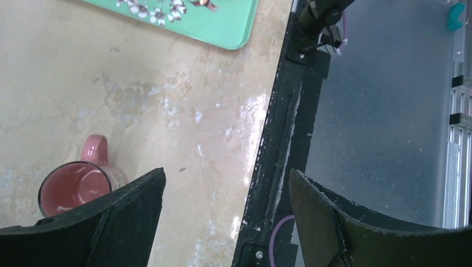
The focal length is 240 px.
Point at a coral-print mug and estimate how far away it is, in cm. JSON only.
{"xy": [82, 180], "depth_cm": 41.0}
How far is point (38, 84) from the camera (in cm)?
42.7
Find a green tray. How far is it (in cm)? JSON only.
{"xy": [212, 20], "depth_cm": 52.4}
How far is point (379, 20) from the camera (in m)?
0.64
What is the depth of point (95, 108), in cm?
44.4
